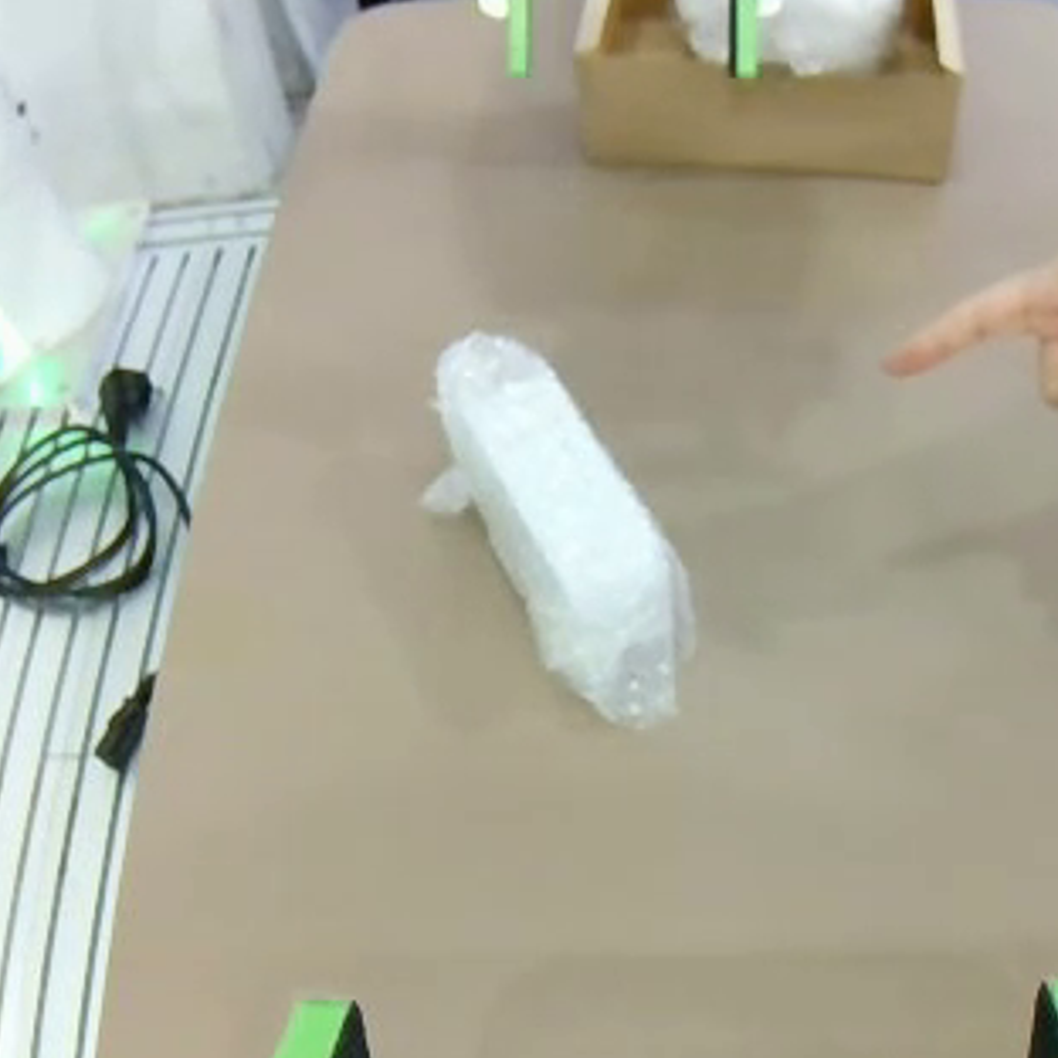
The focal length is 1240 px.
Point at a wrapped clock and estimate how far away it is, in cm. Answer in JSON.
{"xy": [564, 523], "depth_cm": 53.7}
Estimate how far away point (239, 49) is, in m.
1.825
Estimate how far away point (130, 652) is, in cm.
75.3
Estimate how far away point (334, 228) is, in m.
0.753
